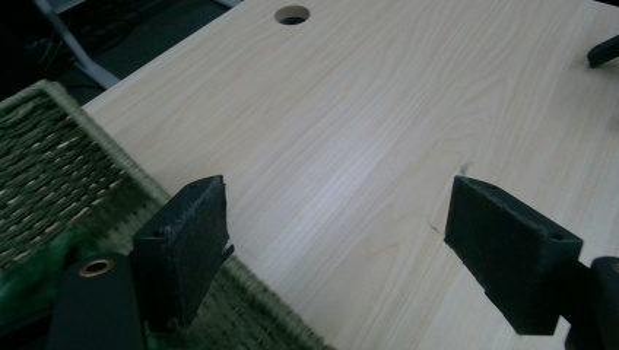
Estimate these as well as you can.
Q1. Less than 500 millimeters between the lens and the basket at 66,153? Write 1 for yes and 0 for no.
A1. 1

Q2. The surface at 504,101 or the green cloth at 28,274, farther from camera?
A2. That would be the surface at 504,101.

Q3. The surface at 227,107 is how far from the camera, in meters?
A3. I'd say 0.347 meters.

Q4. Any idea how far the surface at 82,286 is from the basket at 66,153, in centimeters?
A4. approx 23.1 centimeters

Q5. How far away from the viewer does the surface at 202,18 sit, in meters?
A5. It's 1.635 meters away.

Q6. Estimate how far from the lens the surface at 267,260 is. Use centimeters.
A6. 25.3 centimeters or so.

